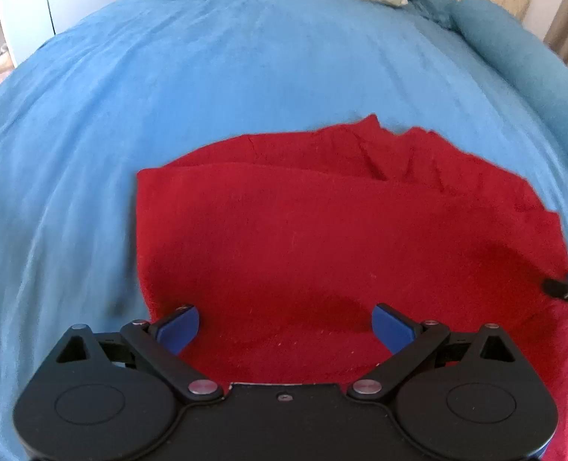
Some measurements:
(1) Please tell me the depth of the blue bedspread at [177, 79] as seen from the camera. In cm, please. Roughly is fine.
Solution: About 26 cm
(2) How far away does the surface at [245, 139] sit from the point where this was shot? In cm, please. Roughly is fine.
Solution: About 21 cm
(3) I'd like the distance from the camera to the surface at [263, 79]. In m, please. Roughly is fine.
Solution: About 0.27 m
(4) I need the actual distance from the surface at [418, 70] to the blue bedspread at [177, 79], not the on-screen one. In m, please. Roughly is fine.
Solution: About 0.37 m
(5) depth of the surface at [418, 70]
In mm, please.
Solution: About 366 mm
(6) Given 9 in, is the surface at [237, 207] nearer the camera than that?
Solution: Yep
